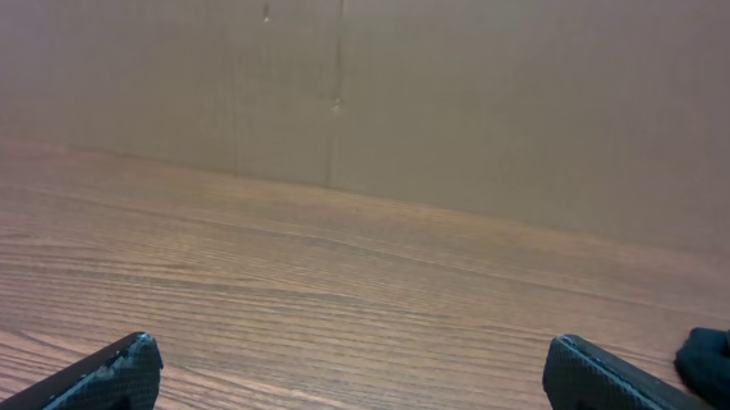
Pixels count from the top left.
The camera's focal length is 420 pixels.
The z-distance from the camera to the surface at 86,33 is 58 cm.
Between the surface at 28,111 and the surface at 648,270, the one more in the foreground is the surface at 648,270.
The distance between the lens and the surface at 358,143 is 61 cm.
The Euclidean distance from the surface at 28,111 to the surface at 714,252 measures 109 cm.
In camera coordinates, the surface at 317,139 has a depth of 62 cm.
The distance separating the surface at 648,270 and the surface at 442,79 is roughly 37 cm.
